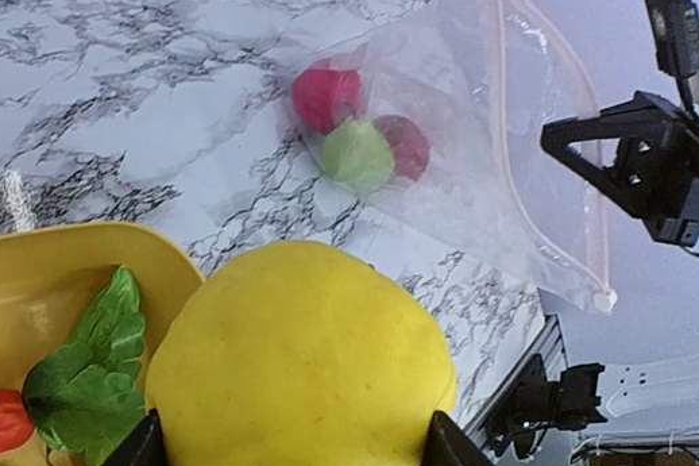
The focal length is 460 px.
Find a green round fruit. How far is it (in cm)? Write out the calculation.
Pixel: (358, 158)
Opposite edges: (333, 130), (382, 184)
Size in the image = sqrt((382 - 333)**2 + (184 - 130)**2) = 73 px
Physical size ~ 7.0 cm
Depth = focal length * physical size / size in the image = 460 * 7.0 / 73 = 44.1 cm
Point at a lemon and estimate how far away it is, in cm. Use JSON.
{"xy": [301, 374], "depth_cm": 8.0}
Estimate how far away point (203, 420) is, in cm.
8.0
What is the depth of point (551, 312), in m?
0.74
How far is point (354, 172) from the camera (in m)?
0.42
